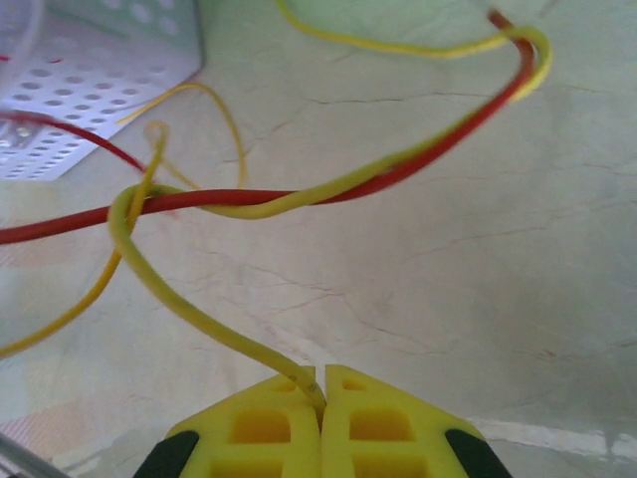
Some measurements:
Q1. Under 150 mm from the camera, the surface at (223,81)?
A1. No

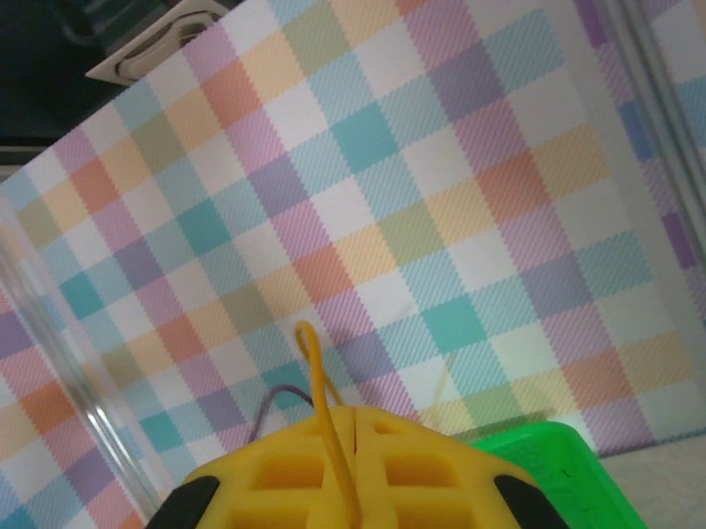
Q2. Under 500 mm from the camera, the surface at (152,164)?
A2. No

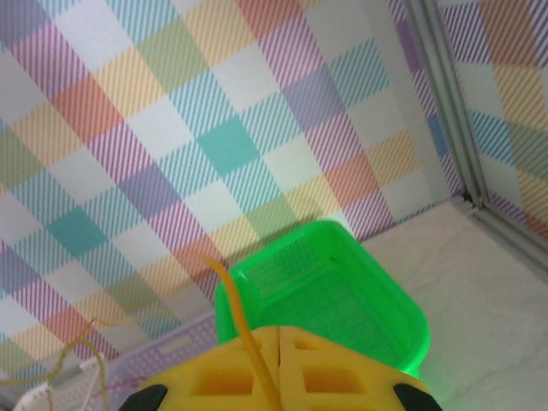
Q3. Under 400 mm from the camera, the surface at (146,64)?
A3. No

